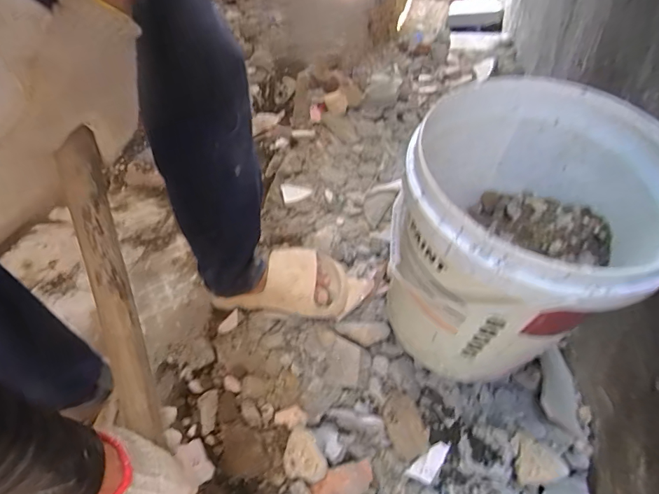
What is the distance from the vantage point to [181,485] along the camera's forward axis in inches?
15.26

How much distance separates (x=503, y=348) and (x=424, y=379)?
0.572ft

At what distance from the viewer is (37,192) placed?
3.156 feet

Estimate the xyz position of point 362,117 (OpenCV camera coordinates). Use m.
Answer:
(0.087, -0.347, 1.091)

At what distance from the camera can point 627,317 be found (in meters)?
0.536

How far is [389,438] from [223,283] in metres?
0.387

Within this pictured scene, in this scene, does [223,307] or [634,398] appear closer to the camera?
[634,398]

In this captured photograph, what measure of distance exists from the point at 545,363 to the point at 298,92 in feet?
2.891

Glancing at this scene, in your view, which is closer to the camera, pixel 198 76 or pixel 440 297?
pixel 198 76

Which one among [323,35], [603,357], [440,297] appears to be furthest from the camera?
[323,35]

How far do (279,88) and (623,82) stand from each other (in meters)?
0.928

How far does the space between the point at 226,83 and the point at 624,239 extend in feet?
1.812

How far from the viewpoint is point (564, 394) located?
2.239ft

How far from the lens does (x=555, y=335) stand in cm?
52.8

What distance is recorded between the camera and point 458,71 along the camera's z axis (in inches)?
56.60

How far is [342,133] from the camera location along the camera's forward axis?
106.9 centimetres

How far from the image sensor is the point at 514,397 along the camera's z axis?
2.168ft

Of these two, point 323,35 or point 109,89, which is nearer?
point 109,89

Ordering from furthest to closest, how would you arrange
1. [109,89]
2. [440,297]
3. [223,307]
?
[223,307], [440,297], [109,89]

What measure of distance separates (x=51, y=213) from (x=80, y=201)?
860mm

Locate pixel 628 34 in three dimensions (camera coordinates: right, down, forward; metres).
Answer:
(0.471, -0.335, 0.649)

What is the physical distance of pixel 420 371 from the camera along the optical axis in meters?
0.681

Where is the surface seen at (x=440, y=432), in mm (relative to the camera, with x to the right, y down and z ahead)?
(177, 297, 651)
